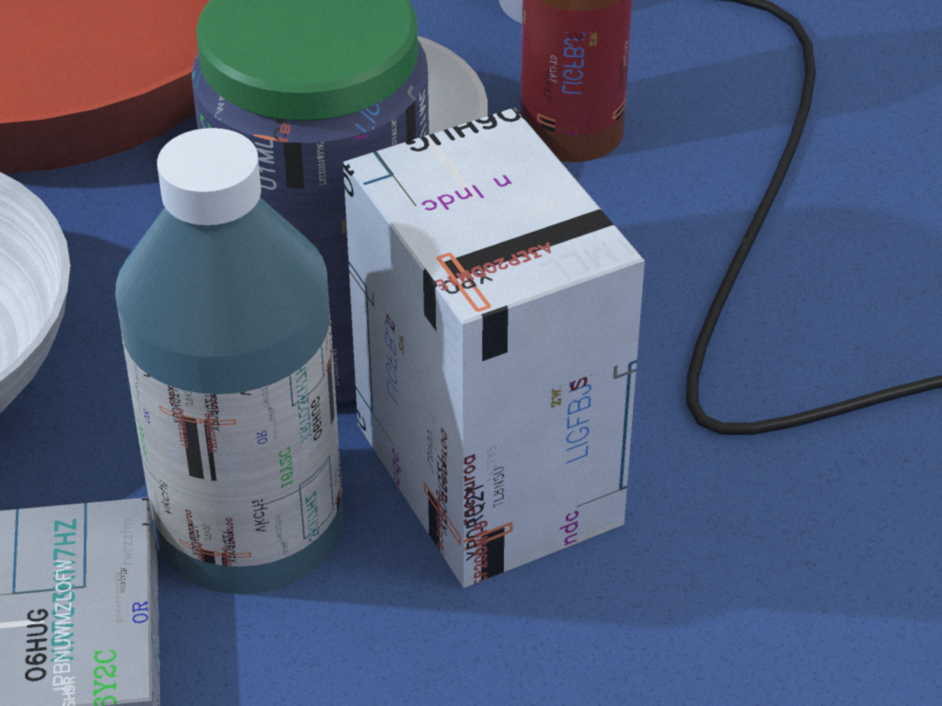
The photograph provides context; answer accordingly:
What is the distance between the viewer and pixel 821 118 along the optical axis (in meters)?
0.90

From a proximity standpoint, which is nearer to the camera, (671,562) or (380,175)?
(380,175)

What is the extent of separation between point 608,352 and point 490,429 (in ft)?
0.15

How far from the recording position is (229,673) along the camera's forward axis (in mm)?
689

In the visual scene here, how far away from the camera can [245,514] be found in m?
0.68

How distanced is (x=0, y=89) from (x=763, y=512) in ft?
1.29

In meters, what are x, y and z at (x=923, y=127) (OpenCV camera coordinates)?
(0.195, -0.097, 0.896)

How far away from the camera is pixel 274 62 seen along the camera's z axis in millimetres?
681

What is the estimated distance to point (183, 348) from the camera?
2.077ft

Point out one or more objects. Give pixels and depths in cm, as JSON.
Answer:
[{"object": "bottle", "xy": [231, 375], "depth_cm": 63.9}]

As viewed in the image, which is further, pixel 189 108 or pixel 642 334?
pixel 189 108

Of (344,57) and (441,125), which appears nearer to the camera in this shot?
(344,57)

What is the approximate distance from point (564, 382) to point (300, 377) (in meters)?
0.09

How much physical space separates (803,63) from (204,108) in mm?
336

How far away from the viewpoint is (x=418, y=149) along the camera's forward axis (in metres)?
0.68

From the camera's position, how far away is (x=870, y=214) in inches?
33.66

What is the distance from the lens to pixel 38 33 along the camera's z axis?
3.079ft

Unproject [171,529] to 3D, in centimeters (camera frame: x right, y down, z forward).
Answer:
(-10.1, 6.0, 70.2)
